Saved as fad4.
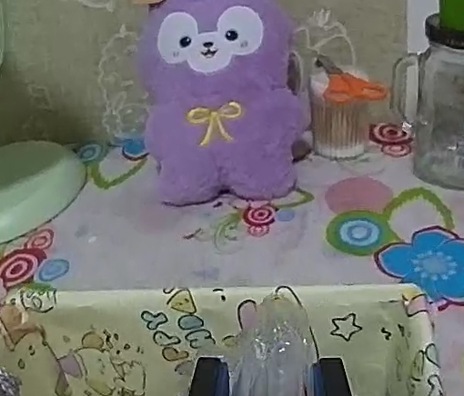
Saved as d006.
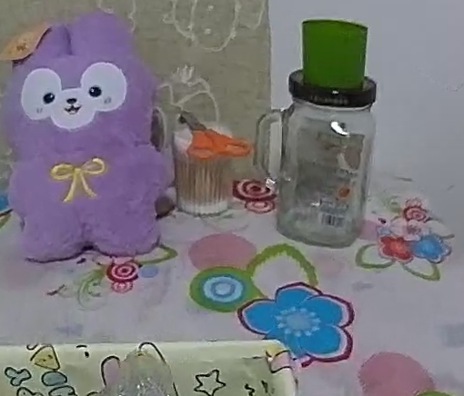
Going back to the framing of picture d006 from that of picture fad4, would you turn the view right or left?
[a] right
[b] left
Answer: a
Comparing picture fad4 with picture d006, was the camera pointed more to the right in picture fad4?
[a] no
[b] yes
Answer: a
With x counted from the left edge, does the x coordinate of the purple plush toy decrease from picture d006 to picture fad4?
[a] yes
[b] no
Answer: b
